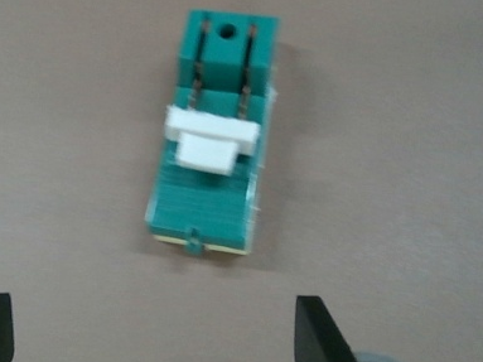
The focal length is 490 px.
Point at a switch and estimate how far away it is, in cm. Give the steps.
Location: (211, 146)
Endpoints: (194, 254), (233, 12)
Size in pixels = sqrt((233 - 194)^2 + (254 - 12)^2) = 245 px
True size: about 11.0 cm
Depth = focal length * true size / size in pixels = 490 * 11.0 / 245 = 22.0 cm
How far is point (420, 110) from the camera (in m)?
0.246
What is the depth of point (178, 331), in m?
0.215
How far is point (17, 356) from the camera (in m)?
0.217
